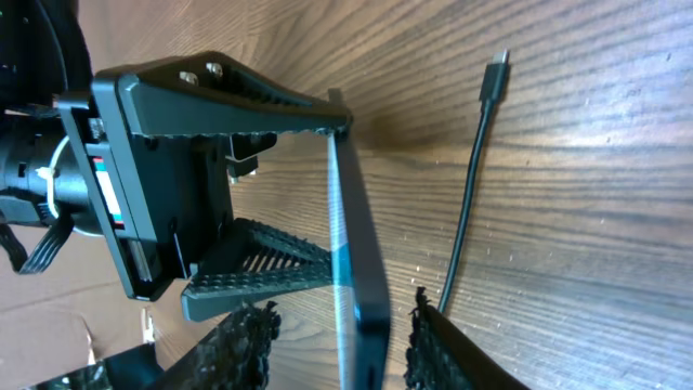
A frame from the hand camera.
Q: How far away does pixel (181, 77) sit from the point where this was shot (cm)? Leave out the unit.
A: 13.0
Q: How far away does pixel (48, 189) sit from the point where this was shot (cm)? Leave out the unit.
A: 14.8
Q: How far away does pixel (255, 177) sit from the point where this was shot (cm)? Leave out the unit.
A: 38.0
Q: How far away does pixel (249, 335) sit from the point where this was shot (cm)? Leave out the unit.
A: 7.5
Q: How far away does pixel (468, 313) sit from the point where this was shot (cm)? Leave out the unit.
A: 22.1
Q: How far away does pixel (691, 212) sit from the point where this was shot (cm)? Leave out the unit.
A: 14.4
Q: Looking at this photo, what's the depth of pixel (201, 102) (cm)? Leave out the unit.
A: 12.3
Q: Distance of pixel (468, 313) relative to pixel (48, 189) (cm)? Leave out the unit.
A: 23.1
